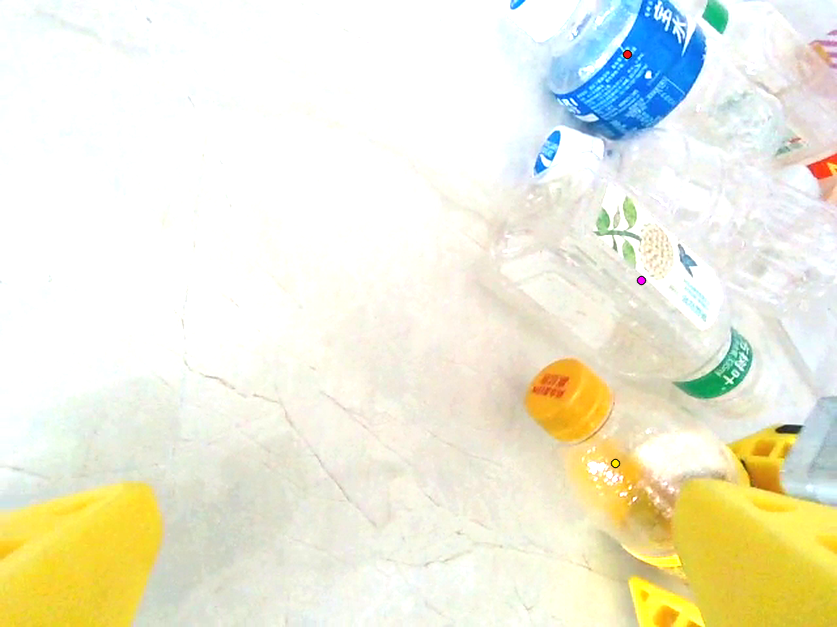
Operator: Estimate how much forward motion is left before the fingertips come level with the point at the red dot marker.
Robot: 19.0 cm
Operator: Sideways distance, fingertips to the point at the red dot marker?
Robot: 9.8 cm to the right
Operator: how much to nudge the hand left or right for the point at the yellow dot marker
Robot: 8.2 cm to the right
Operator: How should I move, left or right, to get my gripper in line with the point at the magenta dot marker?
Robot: right
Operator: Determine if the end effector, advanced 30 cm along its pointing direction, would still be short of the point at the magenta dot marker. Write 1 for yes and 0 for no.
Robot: 0
